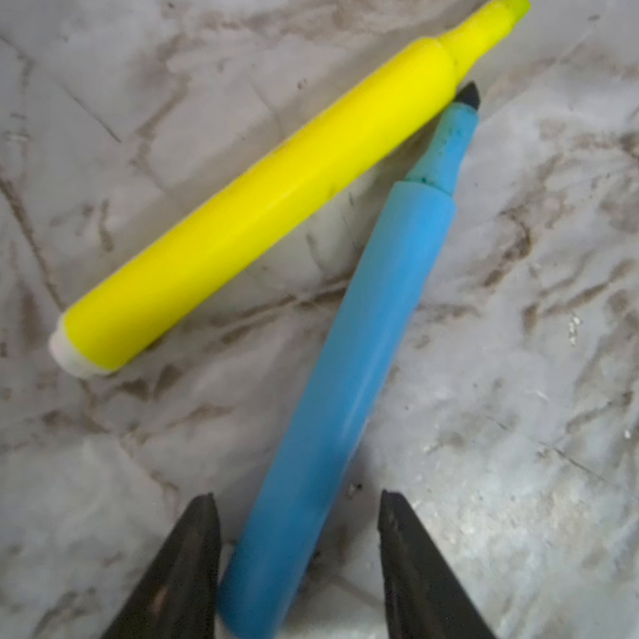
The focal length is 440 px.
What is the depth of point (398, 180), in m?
0.094
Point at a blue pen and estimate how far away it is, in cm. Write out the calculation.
Pixel: (291, 509)
Edges: (323, 348), (386, 374)
Apparent span = √((386 − 323)² + (374 − 348)²) = 68 px
Physical span ≈ 1.4 cm
Distance from the camera = focal length × physical span / apparent span = 440 × 1.4 / 68 = 9.1 cm
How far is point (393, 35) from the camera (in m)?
0.103
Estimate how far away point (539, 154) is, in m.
0.105
